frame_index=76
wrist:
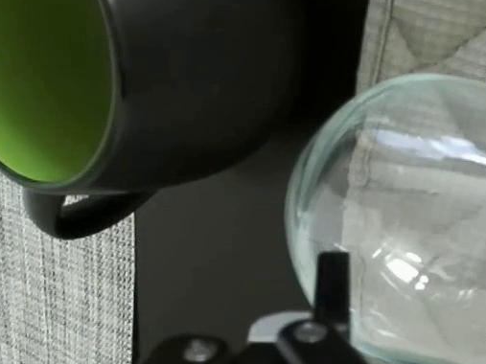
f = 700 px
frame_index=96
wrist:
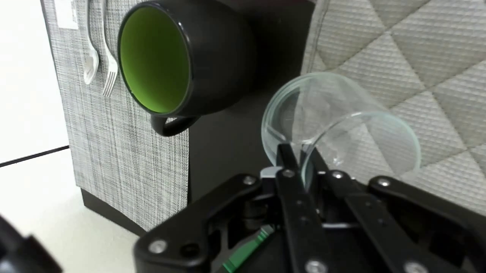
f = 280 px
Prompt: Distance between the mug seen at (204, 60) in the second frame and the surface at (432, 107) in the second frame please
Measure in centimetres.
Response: 17.5 centimetres

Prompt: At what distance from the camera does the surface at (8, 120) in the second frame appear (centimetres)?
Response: 80.3 centimetres

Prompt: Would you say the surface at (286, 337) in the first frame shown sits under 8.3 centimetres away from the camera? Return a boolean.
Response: false

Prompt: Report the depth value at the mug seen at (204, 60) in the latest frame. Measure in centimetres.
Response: 20.4 centimetres

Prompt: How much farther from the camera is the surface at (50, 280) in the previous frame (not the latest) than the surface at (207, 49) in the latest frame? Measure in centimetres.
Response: 23.1 centimetres

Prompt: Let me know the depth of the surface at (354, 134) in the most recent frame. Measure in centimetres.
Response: 24.4 centimetres

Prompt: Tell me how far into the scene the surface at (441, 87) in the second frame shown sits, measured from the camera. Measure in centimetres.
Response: 20.4 centimetres

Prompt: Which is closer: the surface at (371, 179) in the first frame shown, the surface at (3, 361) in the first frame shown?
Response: the surface at (371, 179) in the first frame shown

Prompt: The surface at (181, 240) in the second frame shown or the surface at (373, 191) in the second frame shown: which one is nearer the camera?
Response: the surface at (181, 240) in the second frame shown

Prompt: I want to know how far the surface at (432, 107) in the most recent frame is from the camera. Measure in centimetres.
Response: 21.0 centimetres

